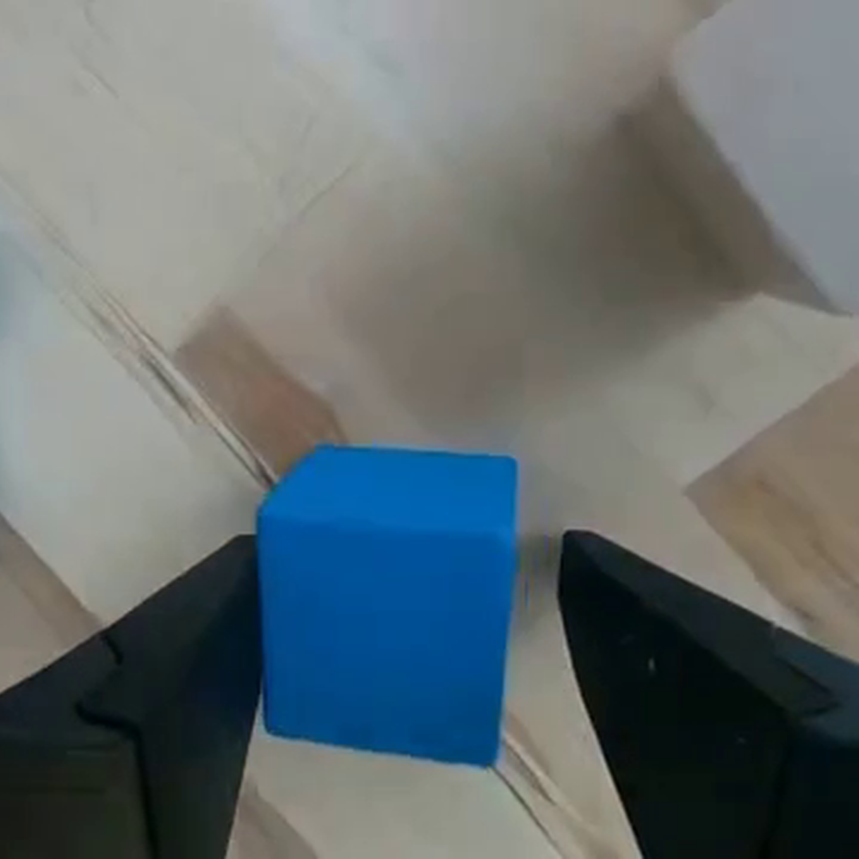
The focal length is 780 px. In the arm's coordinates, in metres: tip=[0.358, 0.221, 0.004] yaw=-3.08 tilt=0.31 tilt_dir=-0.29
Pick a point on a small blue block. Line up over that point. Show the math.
Small blue block: pixel (385, 521)
Spot straight below the gripper: (424, 562)
Gap right in the picture ≈ -0.001 m
Gap up in the picture ≈ 0.013 m
Picture right, in the arm's axes = (cos(yaw), sin(yaw)) = (cos(-3.08), sin(-3.08)) = (-0.998, -0.062)
Picture up, in the arm's axes = (-sin(yaw), cos(yaw)) = (0.062, -0.998)
Move = gap right * picture right + gap up * picture up = -0.001 * (-0.998, -0.062) + 0.013 * (0.062, -0.998) = (0.002, -0.013) m
Target = tip + move = (0.358, 0.221) + (0.002, -0.013) = (0.360, 0.208) m
Length of the move = sqrt(0.002^2 + (-0.013)^2) = 0.013 m
Already lined up (within 0.02 m)? 0.013 < 0.02, so yes
